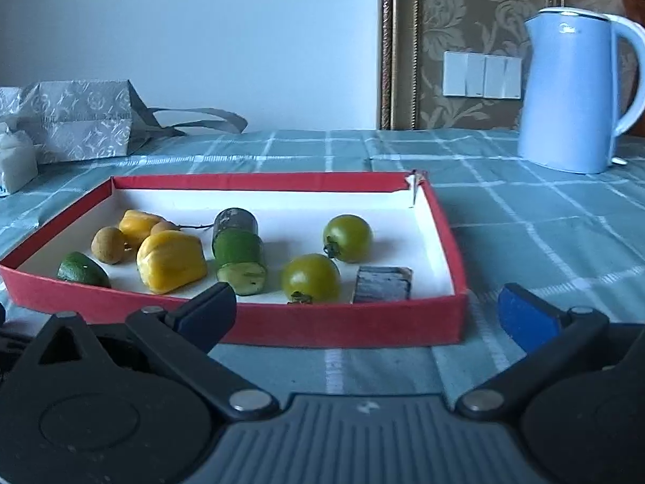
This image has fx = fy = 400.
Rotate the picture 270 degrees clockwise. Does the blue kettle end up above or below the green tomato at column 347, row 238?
Above
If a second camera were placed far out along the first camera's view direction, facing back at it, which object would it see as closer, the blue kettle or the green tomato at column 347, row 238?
The blue kettle
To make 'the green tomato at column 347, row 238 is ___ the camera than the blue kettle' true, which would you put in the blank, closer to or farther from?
Closer to
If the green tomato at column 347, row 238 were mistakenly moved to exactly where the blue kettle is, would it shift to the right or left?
Right
